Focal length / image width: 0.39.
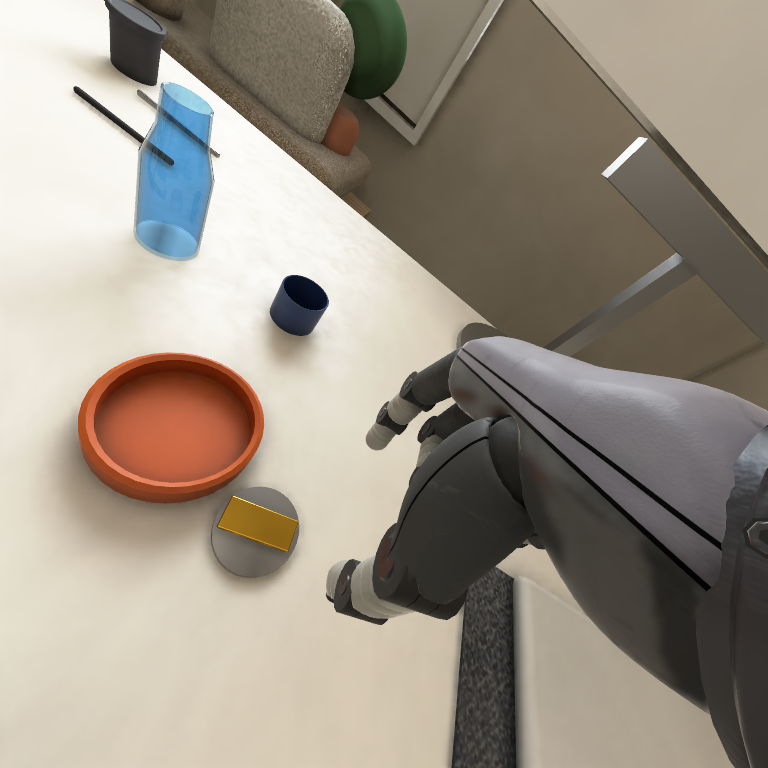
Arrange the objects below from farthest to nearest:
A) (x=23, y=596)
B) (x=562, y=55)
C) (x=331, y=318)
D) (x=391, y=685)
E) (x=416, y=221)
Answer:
1. (x=416, y=221)
2. (x=562, y=55)
3. (x=331, y=318)
4. (x=391, y=685)
5. (x=23, y=596)

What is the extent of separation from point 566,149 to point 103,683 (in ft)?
6.110

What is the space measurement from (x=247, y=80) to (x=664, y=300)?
194.0 cm

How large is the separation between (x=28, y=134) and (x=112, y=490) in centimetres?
41.4

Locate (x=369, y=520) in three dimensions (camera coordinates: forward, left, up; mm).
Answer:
(328, 15, -137)

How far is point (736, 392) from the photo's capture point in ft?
5.126

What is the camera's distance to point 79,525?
21.2 cm

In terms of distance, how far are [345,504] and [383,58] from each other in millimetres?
1232

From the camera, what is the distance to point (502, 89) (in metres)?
1.290

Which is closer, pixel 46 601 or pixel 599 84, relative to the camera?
pixel 46 601

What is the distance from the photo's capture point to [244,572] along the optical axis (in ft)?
0.797

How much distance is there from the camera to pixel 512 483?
0.232 ft

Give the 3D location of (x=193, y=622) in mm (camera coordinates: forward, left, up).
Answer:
(217, 126, -158)

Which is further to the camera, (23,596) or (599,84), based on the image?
(599,84)

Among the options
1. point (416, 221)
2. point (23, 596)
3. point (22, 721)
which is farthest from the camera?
point (416, 221)

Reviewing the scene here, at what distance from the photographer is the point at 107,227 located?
0.345m

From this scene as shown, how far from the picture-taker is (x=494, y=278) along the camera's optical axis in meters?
1.745

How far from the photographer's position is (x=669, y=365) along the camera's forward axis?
1.778m

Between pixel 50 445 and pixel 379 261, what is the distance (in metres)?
0.555

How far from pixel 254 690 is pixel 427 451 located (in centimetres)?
21.0

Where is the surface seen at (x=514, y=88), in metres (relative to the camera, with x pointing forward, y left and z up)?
(1.280, -0.510, 1.155)

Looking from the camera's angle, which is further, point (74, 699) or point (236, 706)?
point (236, 706)

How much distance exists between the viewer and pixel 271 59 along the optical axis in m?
0.931
